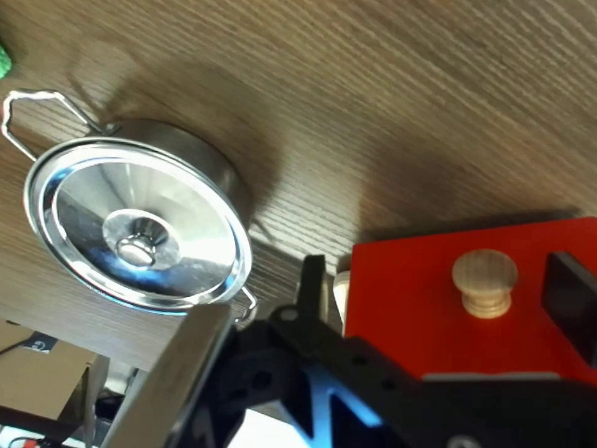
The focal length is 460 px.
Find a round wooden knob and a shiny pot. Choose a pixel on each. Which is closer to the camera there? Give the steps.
Round wooden knob: at (485, 273), depth ≈ 17.5 cm
Shiny pot: at (132, 236), depth ≈ 20.2 cm
Comparison: 17.5 < 20.2
Closer to the camera: round wooden knob
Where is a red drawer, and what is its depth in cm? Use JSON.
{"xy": [411, 311], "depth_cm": 18.6}
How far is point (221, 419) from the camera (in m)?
0.108
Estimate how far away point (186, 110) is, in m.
0.201
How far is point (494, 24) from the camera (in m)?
0.169
